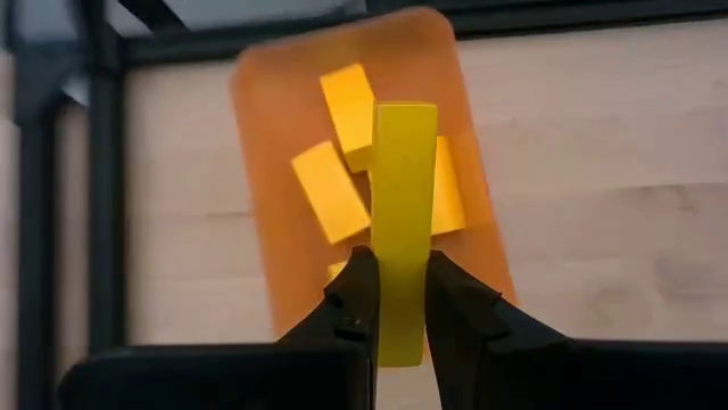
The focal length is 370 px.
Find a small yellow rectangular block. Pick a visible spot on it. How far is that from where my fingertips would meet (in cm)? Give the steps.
Where the fingertips would meet: pixel (401, 272), depth ≈ 11.0 cm
Small yellow rectangular block: pixel (345, 84), depth ≈ 22.4 cm
Forward = object depth − fingertip depth = 22.4 − 11.0 = 11.4 cm
Right of the fingertips ≈ -2.3 cm
Down from the fingertips ≈ -9.4 cm
Straight-line distance = √(forward² + right² + down²) = √(11.4² + (-2.3)² + (-9.4)²) = 15.0 cm
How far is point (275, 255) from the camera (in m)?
0.262
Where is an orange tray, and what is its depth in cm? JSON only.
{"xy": [400, 43], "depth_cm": 26.3}
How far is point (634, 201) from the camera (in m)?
0.245
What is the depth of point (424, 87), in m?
0.261
